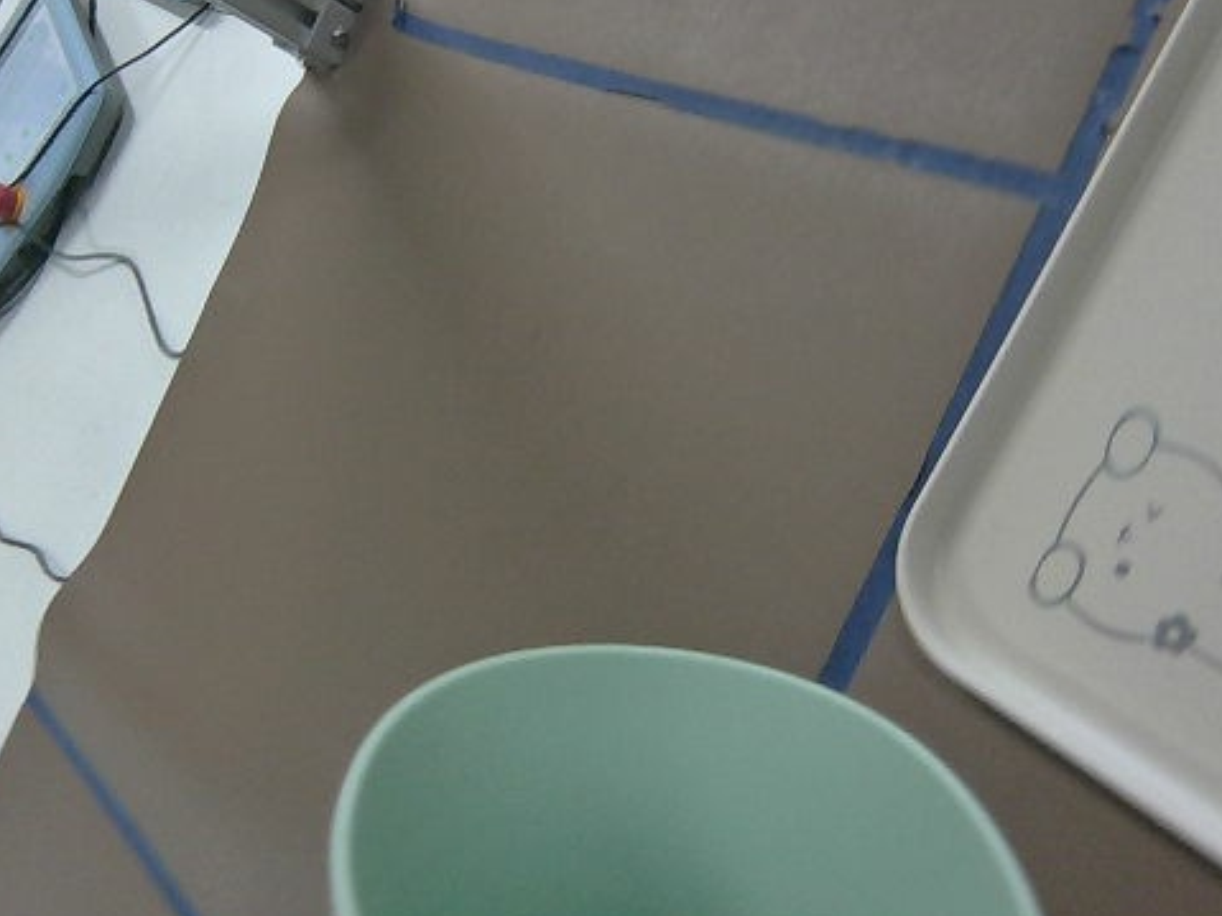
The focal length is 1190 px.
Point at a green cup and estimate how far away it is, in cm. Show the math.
Pixel: (656, 746)
Endpoints: (340, 798), (973, 798)
Apparent size = 973 - 340 = 633 px
True size ≈ 8.8 cm
Depth = focal length × true size / apparent size = 1190 × 8.8 / 633 = 16.5 cm
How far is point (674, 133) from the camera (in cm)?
47.5
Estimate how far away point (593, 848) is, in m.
0.179
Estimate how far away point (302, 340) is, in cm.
54.2
